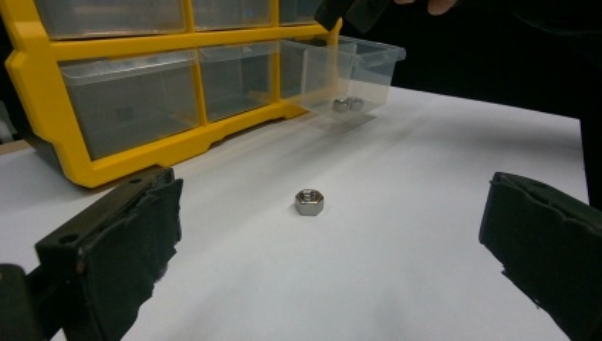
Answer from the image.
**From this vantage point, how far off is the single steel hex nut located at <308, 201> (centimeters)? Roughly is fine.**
25 centimeters

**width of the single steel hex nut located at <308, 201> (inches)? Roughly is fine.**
1 inch

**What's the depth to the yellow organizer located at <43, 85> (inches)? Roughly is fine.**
8 inches

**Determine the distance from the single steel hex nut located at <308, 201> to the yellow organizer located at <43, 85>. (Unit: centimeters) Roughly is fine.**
21 centimeters

